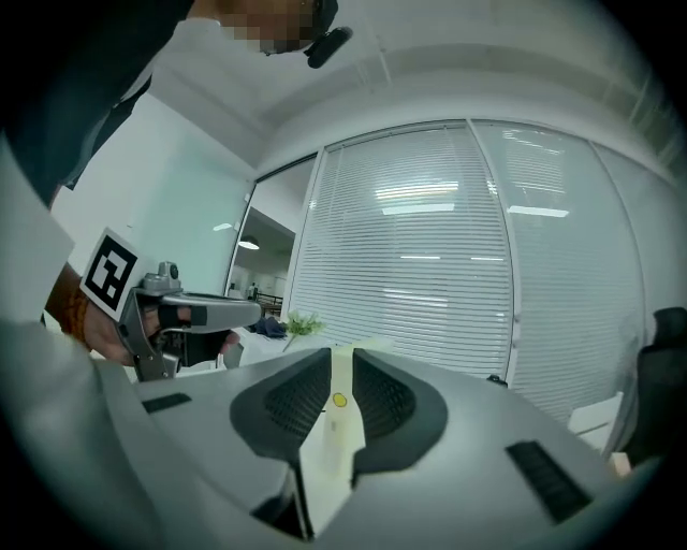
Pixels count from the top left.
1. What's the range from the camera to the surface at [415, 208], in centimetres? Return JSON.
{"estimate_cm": 72.6}
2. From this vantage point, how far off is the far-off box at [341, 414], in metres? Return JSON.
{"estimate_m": 0.248}
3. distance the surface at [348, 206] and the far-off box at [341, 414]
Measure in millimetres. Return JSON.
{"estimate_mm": 910}
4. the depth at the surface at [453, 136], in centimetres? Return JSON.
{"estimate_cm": 69.9}
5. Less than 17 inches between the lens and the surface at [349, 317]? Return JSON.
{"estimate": false}
